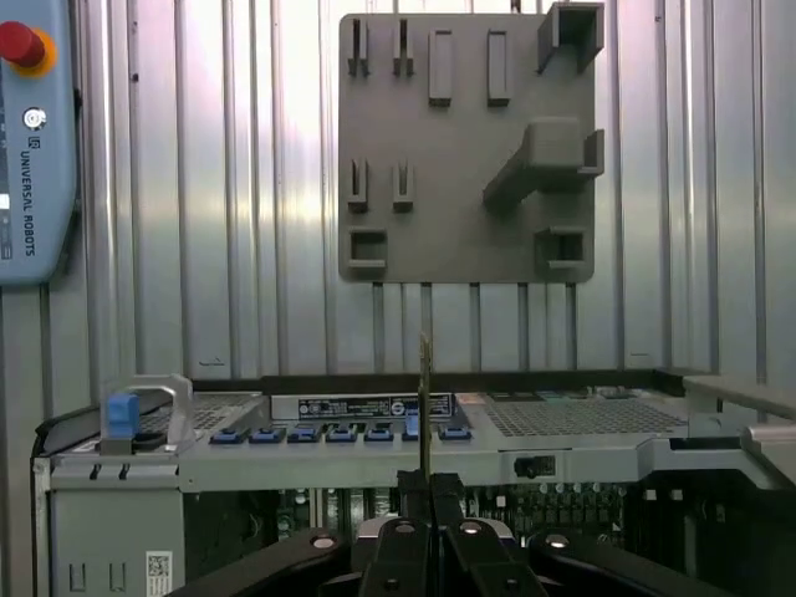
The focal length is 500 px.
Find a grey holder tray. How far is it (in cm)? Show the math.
Pixel: (470, 148)
Opposite edges: (338, 143), (602, 143)
Size in the image = 602 − 338 = 264 px
True size ≈ 20.2 cm
Distance from the camera = focal length × true size ÷ size in the image = 500 × 20.2 ÷ 264 = 38.3 cm
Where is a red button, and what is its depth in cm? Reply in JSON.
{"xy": [20, 44], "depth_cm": 35.2}
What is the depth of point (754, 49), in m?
0.404
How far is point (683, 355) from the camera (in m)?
0.405
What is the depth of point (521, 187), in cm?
32.8
